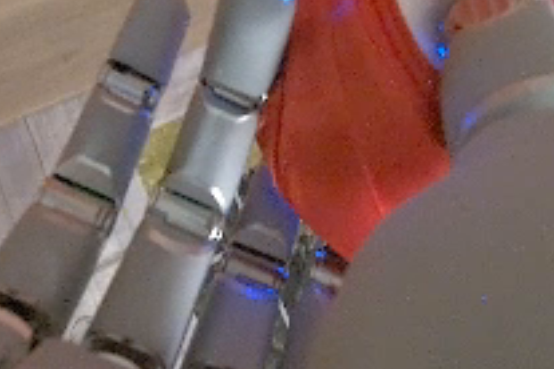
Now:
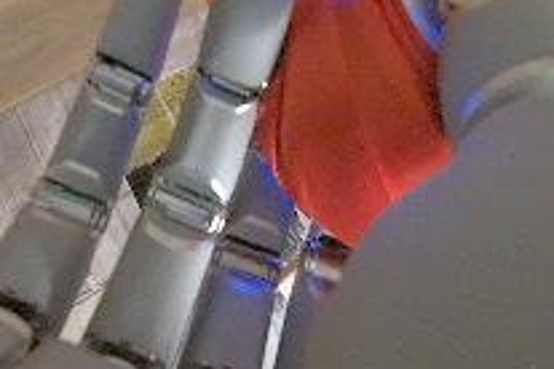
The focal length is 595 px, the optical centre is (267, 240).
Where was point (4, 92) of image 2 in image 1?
[15, 101]
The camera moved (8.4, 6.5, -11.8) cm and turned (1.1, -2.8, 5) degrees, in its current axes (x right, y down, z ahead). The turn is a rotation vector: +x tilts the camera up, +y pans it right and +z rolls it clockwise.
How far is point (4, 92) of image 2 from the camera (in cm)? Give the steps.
In image 1: (15, 101)
Lens distortion: small, but non-square pixels can throw off triangulation
Estimated depth ≈ 62.5 cm
